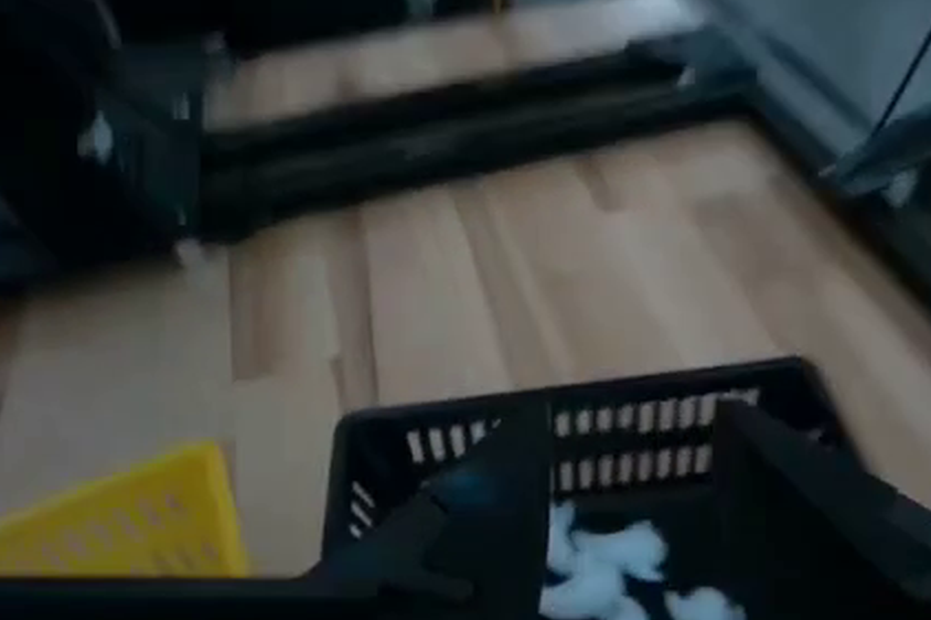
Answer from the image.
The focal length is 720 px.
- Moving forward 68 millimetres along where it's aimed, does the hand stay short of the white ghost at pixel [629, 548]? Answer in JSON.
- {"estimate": true}
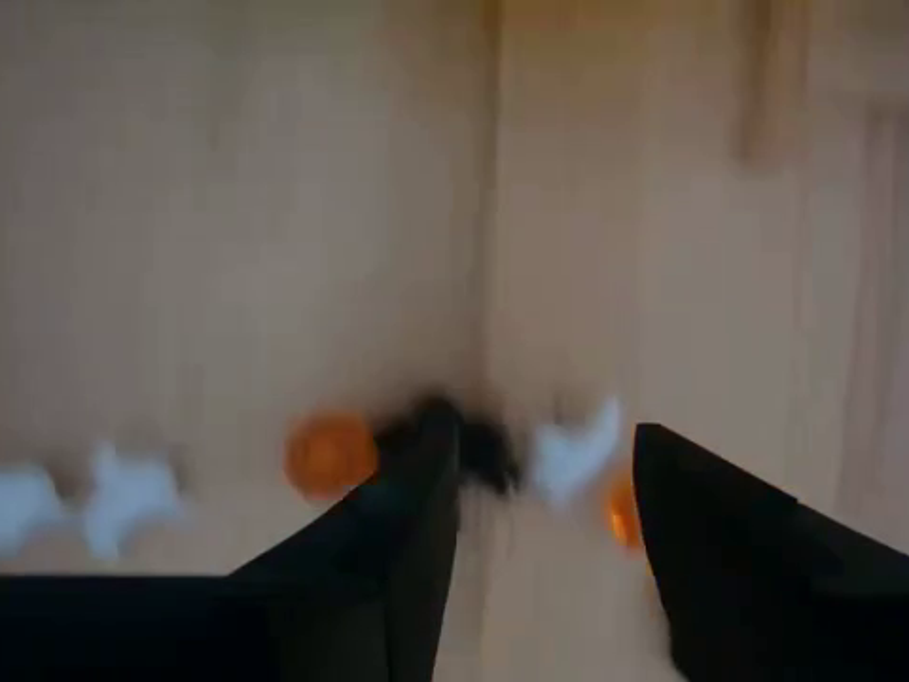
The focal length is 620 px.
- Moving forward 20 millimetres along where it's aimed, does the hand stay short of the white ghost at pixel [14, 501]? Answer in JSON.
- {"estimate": true}
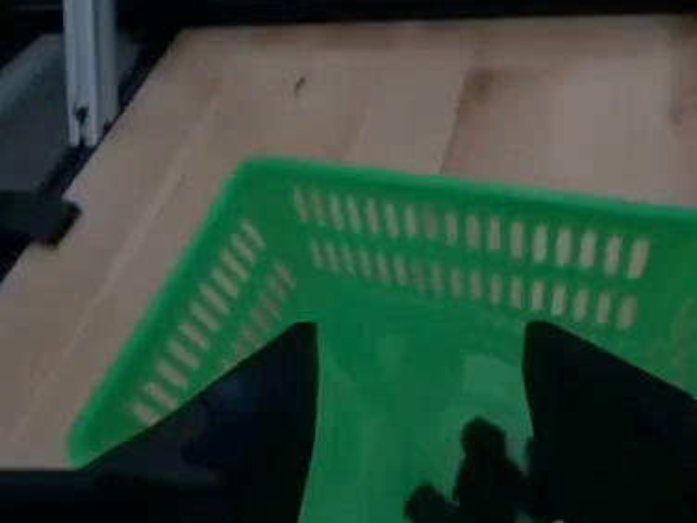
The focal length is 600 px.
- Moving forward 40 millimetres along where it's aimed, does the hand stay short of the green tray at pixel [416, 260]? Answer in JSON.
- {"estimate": true}
